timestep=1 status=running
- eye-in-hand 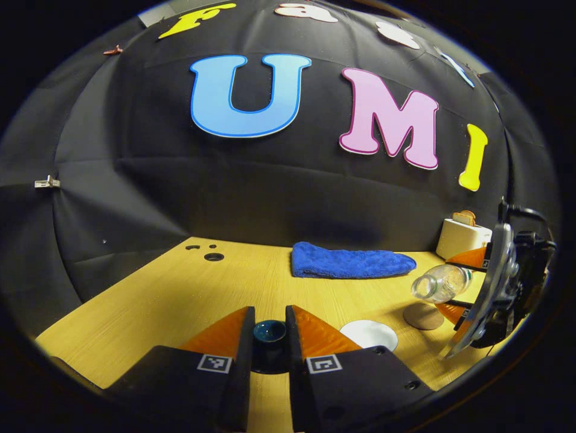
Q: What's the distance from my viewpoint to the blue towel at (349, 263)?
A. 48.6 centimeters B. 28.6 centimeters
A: A
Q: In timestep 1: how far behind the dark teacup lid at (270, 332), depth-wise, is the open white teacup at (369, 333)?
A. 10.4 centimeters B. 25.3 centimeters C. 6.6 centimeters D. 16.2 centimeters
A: A
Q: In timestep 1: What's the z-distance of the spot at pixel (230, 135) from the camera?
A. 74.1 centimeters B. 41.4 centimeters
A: B
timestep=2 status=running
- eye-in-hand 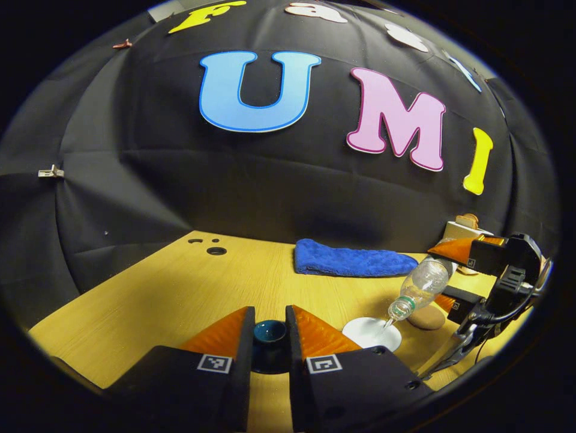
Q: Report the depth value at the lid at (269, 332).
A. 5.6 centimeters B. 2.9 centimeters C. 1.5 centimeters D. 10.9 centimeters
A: D
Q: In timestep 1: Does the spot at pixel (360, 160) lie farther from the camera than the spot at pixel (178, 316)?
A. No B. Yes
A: B
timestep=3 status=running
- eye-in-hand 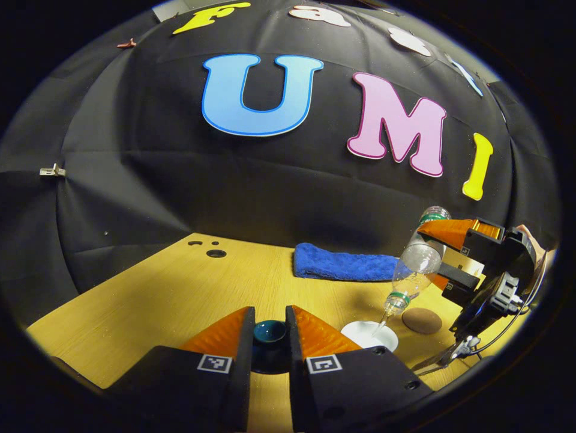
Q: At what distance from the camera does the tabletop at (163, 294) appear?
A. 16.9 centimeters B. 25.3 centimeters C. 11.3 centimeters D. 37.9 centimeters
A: B
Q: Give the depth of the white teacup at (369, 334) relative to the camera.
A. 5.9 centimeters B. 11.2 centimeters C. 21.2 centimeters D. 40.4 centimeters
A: C
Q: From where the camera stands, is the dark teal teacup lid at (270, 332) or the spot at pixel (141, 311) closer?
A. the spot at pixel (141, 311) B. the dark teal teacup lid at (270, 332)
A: B
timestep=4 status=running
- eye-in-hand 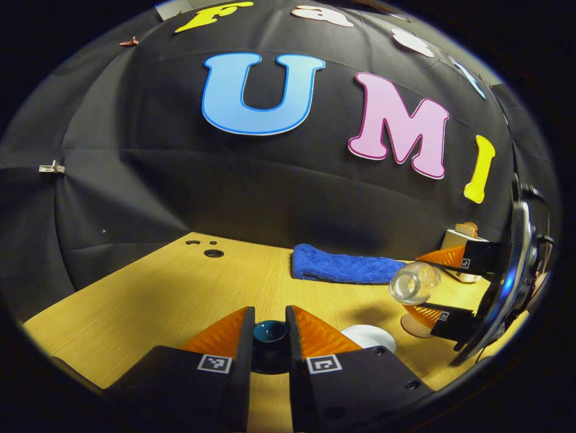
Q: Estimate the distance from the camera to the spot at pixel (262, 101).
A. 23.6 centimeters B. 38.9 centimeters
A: B
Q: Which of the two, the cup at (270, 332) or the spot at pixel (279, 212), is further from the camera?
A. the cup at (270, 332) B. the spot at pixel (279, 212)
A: B
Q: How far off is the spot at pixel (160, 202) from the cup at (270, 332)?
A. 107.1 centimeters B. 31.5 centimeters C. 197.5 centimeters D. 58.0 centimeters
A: D
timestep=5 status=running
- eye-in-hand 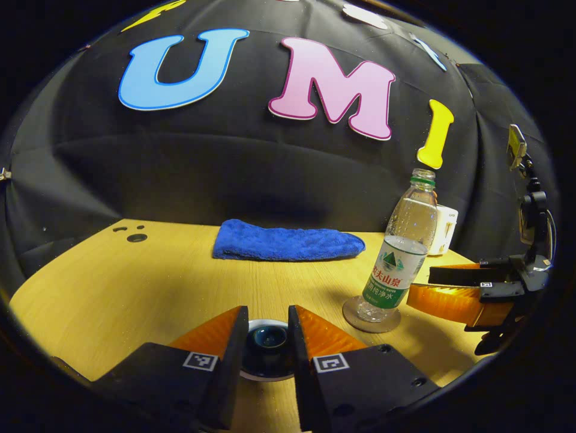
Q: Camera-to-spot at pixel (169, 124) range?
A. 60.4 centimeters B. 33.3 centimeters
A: B
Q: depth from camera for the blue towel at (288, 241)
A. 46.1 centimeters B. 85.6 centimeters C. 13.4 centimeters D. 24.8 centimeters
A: A
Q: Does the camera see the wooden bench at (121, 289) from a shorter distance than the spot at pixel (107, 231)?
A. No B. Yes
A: B
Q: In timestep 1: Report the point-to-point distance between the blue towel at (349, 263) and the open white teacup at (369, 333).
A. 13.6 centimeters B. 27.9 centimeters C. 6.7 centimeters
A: B
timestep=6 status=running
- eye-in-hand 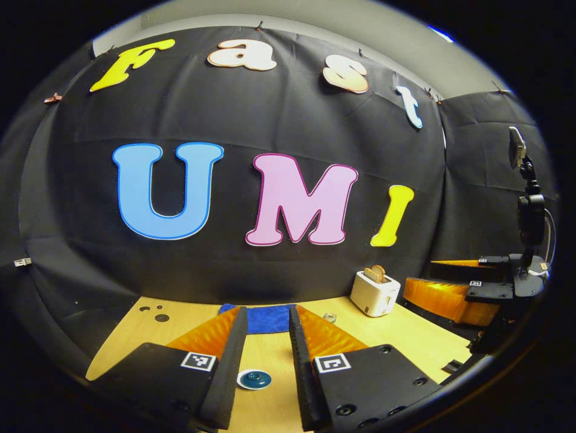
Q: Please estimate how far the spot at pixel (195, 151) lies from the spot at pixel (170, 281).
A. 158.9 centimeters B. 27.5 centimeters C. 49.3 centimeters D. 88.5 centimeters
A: C
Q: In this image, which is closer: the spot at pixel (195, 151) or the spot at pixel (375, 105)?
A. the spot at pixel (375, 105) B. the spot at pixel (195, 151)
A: B
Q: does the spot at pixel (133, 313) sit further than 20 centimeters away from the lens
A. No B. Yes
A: B
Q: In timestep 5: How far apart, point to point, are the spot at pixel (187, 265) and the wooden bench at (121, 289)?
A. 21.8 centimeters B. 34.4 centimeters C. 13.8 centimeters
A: C
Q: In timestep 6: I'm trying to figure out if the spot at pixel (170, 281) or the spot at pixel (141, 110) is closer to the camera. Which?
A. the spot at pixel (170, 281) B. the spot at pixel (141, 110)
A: B
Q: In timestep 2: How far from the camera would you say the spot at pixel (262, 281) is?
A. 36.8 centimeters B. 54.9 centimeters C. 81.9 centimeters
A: A
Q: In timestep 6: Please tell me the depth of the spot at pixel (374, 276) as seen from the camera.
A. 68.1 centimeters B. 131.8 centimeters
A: A
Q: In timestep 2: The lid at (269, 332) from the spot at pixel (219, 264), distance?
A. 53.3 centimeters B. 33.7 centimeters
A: B
